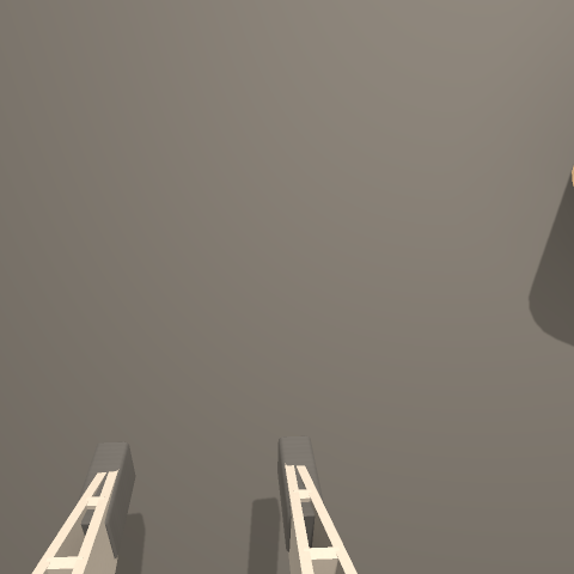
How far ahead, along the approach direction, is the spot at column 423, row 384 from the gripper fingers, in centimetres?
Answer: 3.2 cm
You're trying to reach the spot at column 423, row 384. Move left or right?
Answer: right
